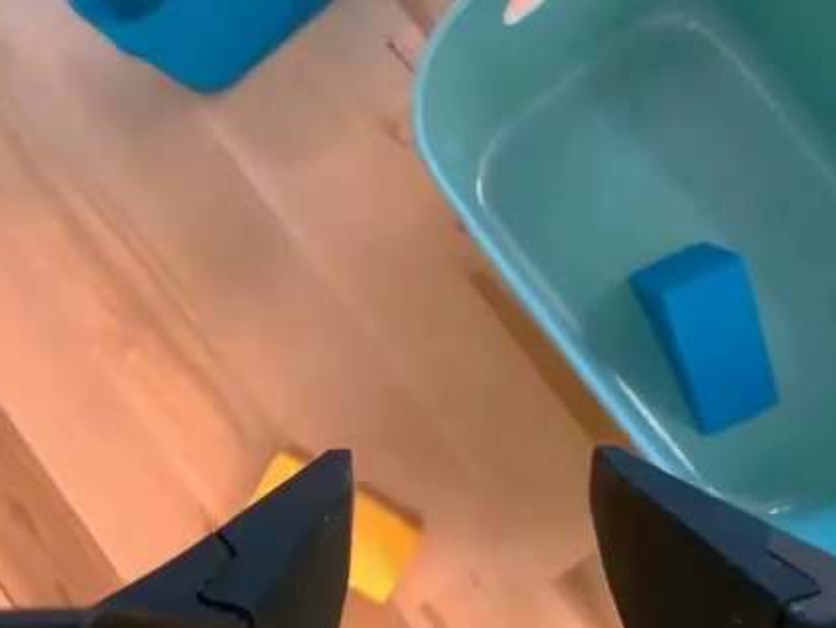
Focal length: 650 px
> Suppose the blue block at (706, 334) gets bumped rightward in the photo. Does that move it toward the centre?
no
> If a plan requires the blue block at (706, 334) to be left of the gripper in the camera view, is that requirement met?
no
